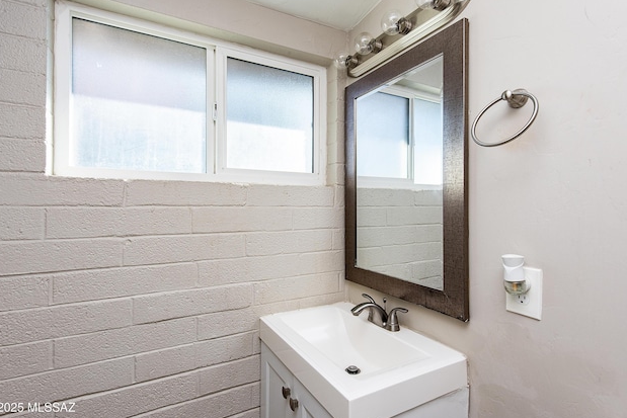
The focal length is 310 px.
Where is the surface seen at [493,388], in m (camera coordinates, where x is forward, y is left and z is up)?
(0.97, -0.56, -0.55)

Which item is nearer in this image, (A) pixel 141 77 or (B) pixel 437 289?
(B) pixel 437 289

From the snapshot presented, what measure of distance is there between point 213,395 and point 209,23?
1608mm

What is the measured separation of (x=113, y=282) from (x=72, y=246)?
0.63ft

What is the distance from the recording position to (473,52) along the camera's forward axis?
3.40 ft

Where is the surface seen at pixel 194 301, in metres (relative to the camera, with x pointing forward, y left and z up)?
(1.32, 0.50, -0.39)

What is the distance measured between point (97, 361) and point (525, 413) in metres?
1.43

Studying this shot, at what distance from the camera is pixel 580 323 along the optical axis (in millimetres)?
777

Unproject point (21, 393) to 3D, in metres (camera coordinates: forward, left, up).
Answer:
(1.05, 0.99, -0.63)

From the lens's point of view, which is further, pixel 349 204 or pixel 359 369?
pixel 349 204

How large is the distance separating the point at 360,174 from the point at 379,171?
121 millimetres

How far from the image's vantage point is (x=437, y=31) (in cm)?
116

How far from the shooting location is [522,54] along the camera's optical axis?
35.8 inches

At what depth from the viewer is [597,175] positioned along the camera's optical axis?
0.75 meters

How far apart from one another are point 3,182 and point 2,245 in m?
0.21

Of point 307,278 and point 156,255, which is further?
point 307,278

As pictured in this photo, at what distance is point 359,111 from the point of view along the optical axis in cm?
157

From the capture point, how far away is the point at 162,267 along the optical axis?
49.6 inches

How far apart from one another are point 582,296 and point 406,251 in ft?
1.99

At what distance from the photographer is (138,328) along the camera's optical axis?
47.9 inches

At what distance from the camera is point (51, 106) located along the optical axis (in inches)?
45.0
